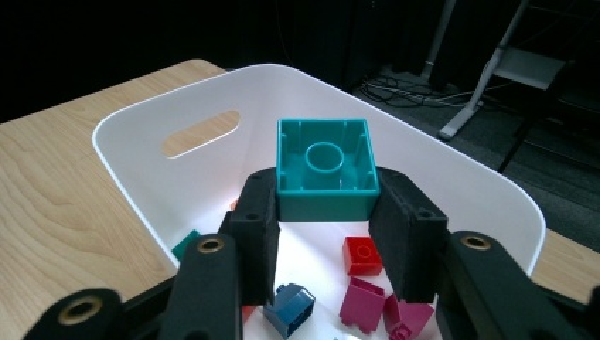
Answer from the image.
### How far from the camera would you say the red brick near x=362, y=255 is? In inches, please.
11.2 inches.

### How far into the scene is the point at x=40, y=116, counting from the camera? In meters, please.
0.452 meters.

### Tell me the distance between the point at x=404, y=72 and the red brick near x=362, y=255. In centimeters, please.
203.8 centimeters.

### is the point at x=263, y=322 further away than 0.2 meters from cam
Yes.

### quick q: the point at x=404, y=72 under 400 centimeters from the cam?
Yes.

